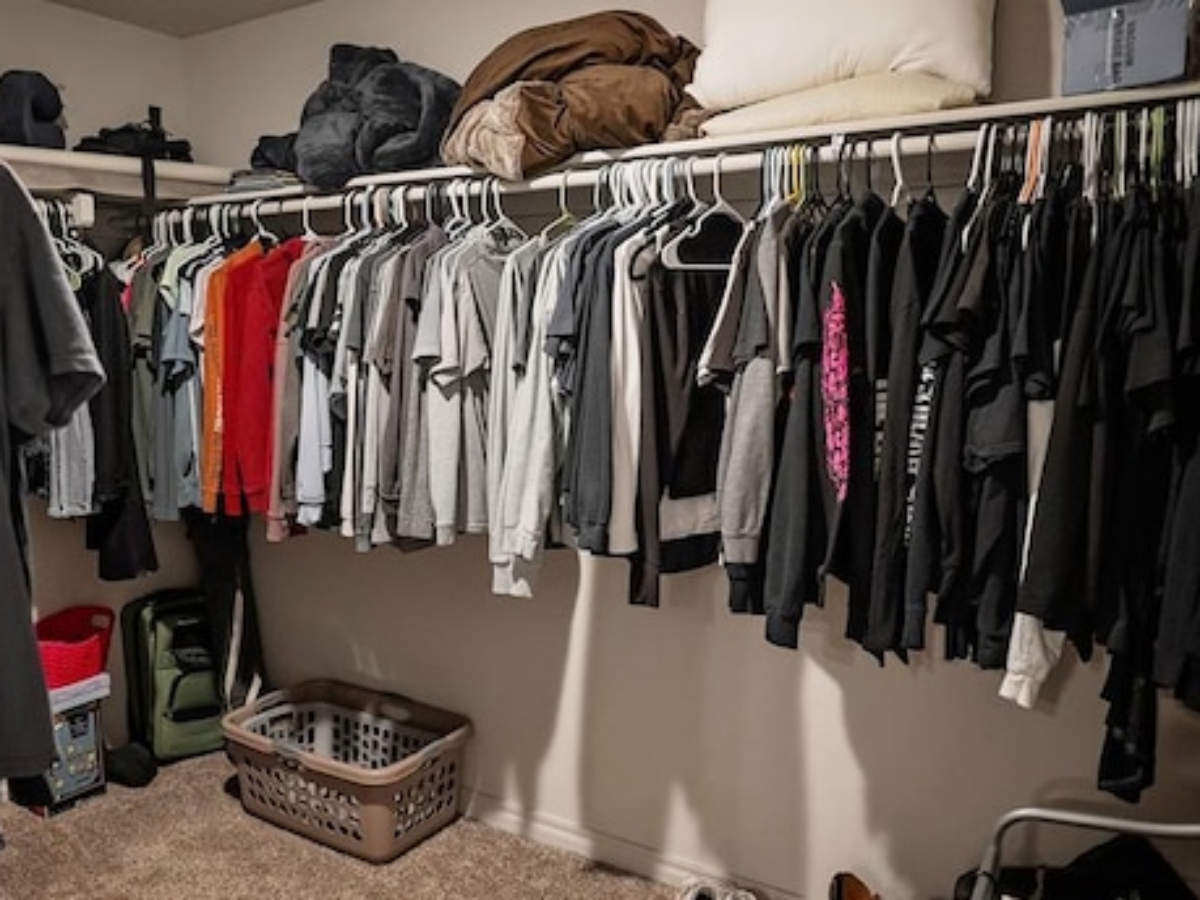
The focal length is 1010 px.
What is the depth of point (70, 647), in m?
3.076
